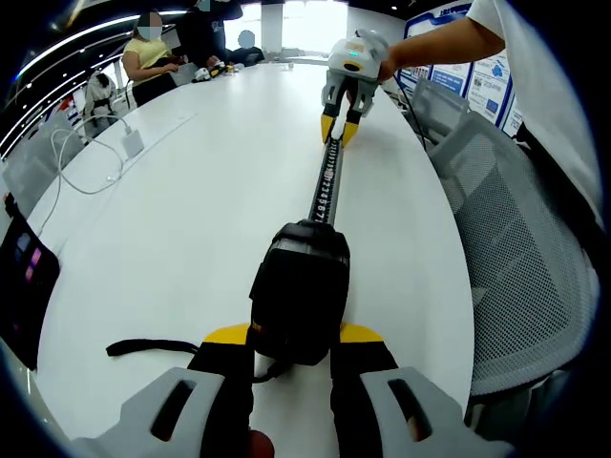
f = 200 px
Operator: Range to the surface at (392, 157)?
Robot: 322 mm
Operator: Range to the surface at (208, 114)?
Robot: 439 mm
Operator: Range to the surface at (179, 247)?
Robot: 191 mm
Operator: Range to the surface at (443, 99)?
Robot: 968 mm
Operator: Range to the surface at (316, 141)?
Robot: 335 mm
